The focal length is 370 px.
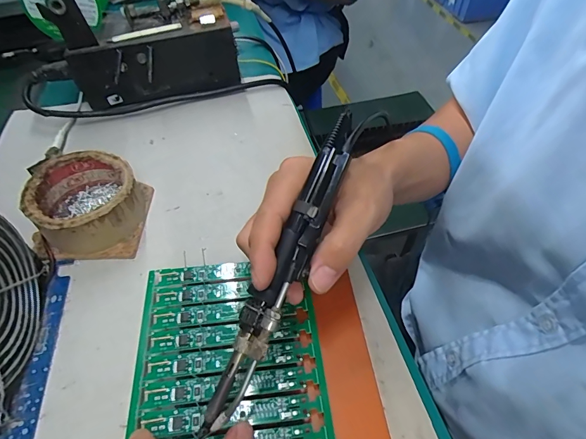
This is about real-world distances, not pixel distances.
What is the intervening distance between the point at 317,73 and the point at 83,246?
2.574 ft

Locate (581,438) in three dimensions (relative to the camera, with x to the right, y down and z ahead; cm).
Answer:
(15.4, 11.7, 19.9)

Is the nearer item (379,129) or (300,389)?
(300,389)

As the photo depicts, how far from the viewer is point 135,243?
0.318 meters

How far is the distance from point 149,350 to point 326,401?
4.77 inches

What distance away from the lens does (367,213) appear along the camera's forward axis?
0.774 feet

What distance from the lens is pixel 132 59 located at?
39.8 cm

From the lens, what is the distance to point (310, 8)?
877 mm

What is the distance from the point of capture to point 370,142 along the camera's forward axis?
790 millimetres

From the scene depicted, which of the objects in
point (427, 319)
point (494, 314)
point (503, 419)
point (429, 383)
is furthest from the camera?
point (427, 319)

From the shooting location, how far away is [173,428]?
22.0cm

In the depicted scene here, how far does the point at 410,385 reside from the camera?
246mm

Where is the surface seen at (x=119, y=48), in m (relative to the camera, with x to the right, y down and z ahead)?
(-0.182, -0.180, 0.389)

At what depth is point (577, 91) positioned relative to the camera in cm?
21.4

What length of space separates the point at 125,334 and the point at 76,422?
0.059 meters

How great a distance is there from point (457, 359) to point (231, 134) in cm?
30.8

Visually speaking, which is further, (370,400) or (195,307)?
(195,307)

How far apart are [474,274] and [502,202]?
8.1 centimetres

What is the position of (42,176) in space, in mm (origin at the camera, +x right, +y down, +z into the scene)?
(-210, -36, 310)

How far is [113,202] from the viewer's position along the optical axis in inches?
11.47

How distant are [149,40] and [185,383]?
34.9 cm

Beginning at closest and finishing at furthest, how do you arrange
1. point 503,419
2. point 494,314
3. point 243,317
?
point 243,317 < point 503,419 < point 494,314

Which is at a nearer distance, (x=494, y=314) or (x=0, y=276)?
(x=0, y=276)
